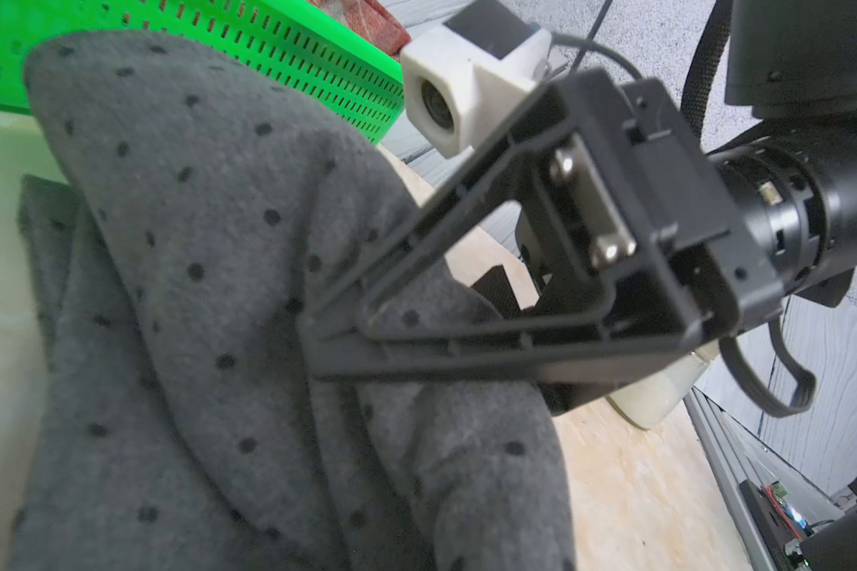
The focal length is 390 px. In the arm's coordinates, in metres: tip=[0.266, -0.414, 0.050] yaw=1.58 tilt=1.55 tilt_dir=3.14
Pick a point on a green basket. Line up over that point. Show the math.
Green basket: pixel (200, 8)
Going straight down, the gripper lands at: (479, 542)
Error right in the image ≈ -0.172 m
Error up in the image ≈ 0.156 m
Image right, in the arm's axes = (cos(yaw), sin(yaw)) = (cos(1.58), sin(1.58)) = (-0.009, 1.000)
Image up, in the arm's axes = (-sin(yaw), cos(yaw)) = (-1.000, -0.009)
Move = error right * image right + error up * image up = -0.172 * (-0.009, 1.000) + 0.156 * (-1.000, -0.009) = (-0.154, -0.173) m
New position = tip + move = (0.266, -0.414) + (-0.154, -0.173) = (0.112, -0.587) m
Length of the move = sqrt((-0.154)^2 + (-0.173)^2) = 0.232 m
Already lined up (within 0.02 m)? 0.232 >= 0.02, so no
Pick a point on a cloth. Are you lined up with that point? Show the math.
Cloth: pixel (255, 509)
Going straight down, the gripper lands at: (479, 542)
Error right in the image ≈ -0.049 m
Error up in the image ≈ 0.006 m
Image right, in the arm's axes = (cos(yaw), sin(yaw)) = (cos(1.58), sin(1.58)) = (-0.009, 1.000)
Image up, in the arm's axes = (-sin(yaw), cos(yaw)) = (-1.000, -0.009)
Move = error right * image right + error up * image up = -0.049 * (-0.009, 1.000) + 0.006 * (-1.000, -0.009) = (-0.006, -0.049) m
New position = tip + move = (0.266, -0.414) + (-0.006, -0.049) = (0.260, -0.463) m
Length of the move = sqrt((-0.006)^2 + (-0.049)^2) = 0.049 m
Lined up (within 0.02 m)? 0.049 >= 0.02, so no
